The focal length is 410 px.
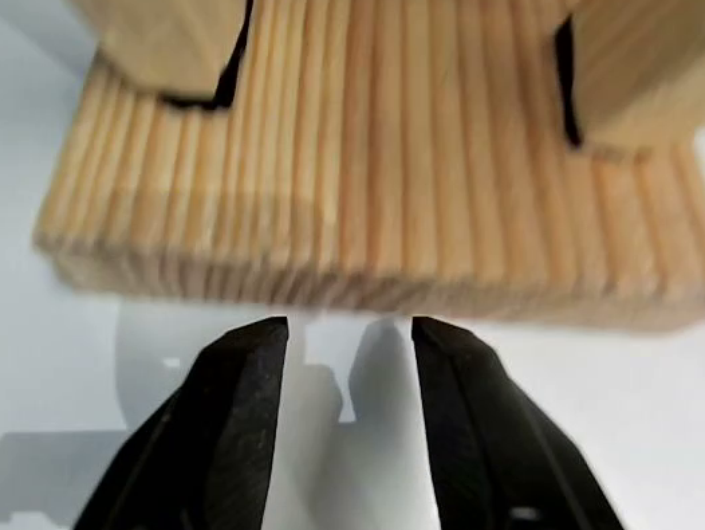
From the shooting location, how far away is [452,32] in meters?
0.133

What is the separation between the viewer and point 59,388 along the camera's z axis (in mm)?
109

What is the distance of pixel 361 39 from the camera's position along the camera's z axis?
129 mm

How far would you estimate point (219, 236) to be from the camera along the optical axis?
10.0 centimetres

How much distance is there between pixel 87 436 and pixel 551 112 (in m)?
0.156

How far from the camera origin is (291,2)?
133 mm

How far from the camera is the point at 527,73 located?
0.419ft

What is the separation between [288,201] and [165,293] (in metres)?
0.046

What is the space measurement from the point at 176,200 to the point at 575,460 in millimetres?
99

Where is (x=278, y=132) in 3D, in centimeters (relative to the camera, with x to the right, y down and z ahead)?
(-2.0, -3.5, 11.3)

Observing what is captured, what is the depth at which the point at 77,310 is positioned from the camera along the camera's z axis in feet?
0.389

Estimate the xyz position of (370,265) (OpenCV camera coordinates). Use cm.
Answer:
(0.4, 0.0, 9.9)

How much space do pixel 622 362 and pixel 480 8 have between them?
0.394 ft

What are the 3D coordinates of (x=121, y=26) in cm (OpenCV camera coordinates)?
(-5.1, -5.3, 9.8)

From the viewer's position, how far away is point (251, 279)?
0.107m

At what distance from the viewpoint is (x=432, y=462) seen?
78 millimetres

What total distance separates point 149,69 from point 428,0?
0.088 metres

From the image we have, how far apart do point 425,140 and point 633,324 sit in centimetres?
8.1
